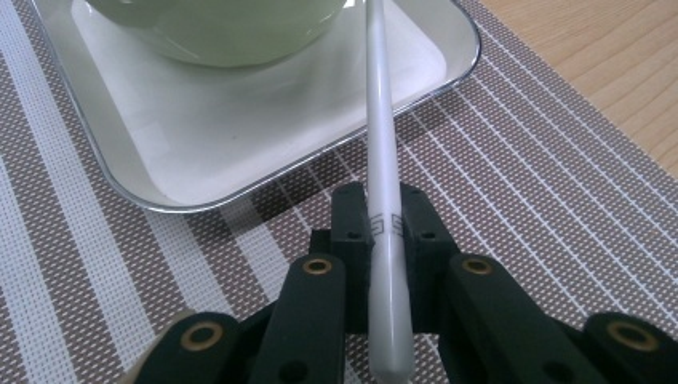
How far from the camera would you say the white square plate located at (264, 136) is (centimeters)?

About 13.4 cm.

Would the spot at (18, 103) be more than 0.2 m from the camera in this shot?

No

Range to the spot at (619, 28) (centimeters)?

It's 18.2 cm away.

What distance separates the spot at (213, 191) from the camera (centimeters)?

Looks like 12.3 cm.

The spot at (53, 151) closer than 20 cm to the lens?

Yes

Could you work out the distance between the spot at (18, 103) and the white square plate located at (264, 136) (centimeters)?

Approximately 9.8 cm.

